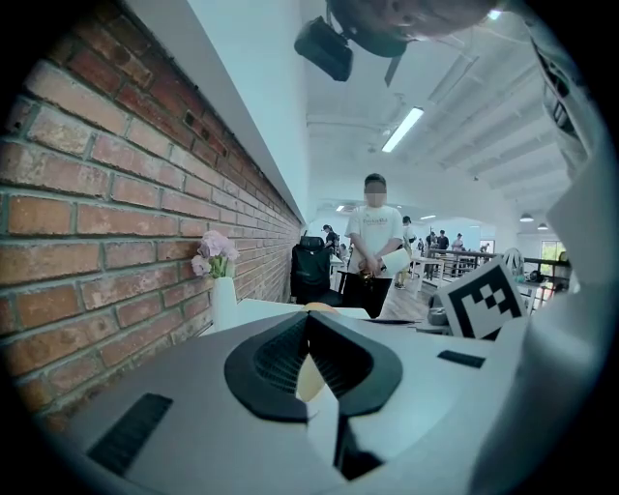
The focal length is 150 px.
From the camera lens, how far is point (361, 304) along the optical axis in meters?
1.089

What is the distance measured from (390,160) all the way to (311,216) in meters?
2.330

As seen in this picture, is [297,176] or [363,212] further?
[297,176]

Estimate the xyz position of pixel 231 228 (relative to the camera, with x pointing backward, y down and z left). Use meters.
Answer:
(-0.542, -0.069, 0.315)

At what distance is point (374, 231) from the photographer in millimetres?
1061

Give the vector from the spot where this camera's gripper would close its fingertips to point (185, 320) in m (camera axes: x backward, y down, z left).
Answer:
(-0.187, 0.150, 0.346)

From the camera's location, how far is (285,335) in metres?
0.080

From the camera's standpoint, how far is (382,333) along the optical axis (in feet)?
0.242

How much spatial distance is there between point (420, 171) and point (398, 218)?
330.3 centimetres

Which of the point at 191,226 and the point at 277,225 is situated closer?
the point at 191,226

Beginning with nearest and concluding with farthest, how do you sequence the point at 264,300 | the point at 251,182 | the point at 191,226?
the point at 191,226 < the point at 251,182 < the point at 264,300

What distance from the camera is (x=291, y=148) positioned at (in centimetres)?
92.1

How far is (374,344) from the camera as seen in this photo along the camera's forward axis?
0.063 metres

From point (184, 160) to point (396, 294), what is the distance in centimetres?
360.4

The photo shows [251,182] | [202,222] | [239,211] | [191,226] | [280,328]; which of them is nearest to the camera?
[280,328]

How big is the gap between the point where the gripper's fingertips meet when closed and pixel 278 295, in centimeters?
141.7

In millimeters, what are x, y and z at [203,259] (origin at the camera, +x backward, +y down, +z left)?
(-326, 36, 275)

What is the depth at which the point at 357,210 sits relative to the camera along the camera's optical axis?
3.882ft

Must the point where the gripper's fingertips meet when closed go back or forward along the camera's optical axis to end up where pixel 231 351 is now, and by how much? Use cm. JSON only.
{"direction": "back", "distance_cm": 5.3}

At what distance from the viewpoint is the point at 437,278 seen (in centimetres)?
346.5

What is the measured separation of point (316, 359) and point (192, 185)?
1.522 ft

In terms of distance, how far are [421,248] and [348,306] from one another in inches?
161.19

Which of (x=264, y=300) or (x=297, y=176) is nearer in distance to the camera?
(x=264, y=300)

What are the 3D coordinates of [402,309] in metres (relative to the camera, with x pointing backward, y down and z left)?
(-2.107, 1.090, -1.576)

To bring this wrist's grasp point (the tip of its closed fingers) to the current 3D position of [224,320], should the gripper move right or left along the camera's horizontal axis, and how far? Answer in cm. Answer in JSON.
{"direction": "left", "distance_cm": 24.8}

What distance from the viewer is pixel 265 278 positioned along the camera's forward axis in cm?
100.1
